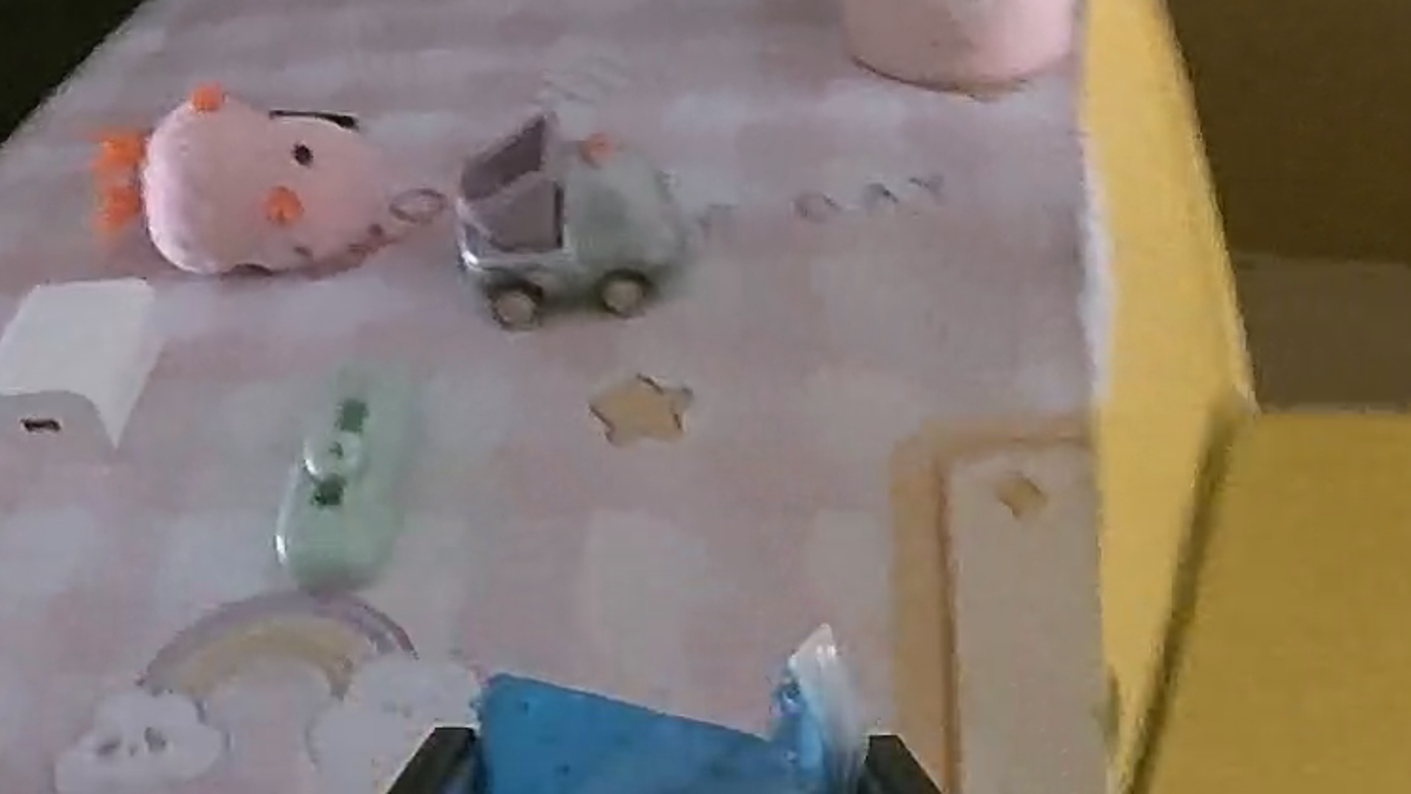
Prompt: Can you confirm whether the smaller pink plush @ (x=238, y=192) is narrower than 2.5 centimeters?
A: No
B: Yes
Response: A

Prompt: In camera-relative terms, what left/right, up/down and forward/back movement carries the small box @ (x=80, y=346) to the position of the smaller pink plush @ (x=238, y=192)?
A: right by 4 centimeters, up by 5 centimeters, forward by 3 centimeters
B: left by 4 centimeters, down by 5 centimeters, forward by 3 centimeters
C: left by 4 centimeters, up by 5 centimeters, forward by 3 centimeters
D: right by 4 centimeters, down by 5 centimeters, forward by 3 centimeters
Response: A

